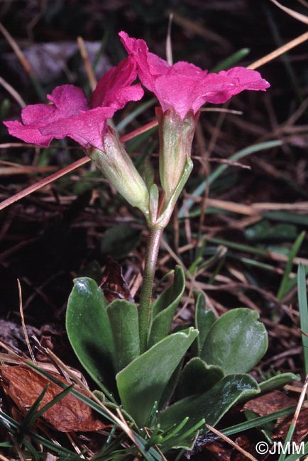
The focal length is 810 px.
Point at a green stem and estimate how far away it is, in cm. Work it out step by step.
Location: (148, 284)
Edge pixels: (141, 352), (154, 225)
Size in pixels = sqrt((154 - 141)**2 + (352 - 225)**2) = 128 px
Physical size ~ 2.4 cm
Distance from the camera = focal length * physical size / size in pixels = 810 * 2.4 / 128 = 15.2 cm
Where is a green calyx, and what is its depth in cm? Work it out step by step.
Location: (174, 147)
Edge pixels: (167, 202), (177, 114)
Size in pixels = sqrt((177 - 167)**2 + (202 - 114)**2) = 89 px
Physical size ~ 1.7 cm
Distance from the camera = focal length * physical size / size in pixels = 810 * 1.7 / 89 = 15.5 cm
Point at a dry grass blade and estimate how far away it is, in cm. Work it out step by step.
Location: (94, 397)
Edge pixels: (45, 349), (138, 446)
Size in pixels = sqrt((138 - 45)**2 + (446 - 349)**2) = 134 px
Physical size ~ 2.4 cm
Distance from the camera = focal length * physical size / size in pixels = 810 * 2.4 / 134 = 14.5 cm
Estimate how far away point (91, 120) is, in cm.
14.6
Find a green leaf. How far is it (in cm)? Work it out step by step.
Location: (91, 331)
Edge pixels: (80, 279), (107, 393)
Size in pixels = sqrt((107 - 80)**2 + (393 - 279)**2) = 117 px
Physical size ~ 2.3 cm
Distance from the camera = focal length * physical size / size in pixels = 810 * 2.3 / 117 = 15.9 cm
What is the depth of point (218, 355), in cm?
16.7
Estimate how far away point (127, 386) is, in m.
0.15
